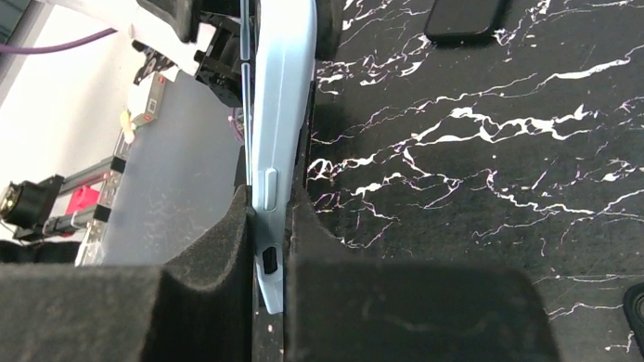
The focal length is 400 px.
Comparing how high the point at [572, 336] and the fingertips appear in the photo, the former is lower.
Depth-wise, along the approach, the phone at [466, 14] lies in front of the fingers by 28.6 cm.
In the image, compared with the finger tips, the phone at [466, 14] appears higher.
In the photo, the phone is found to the right of the gripper.
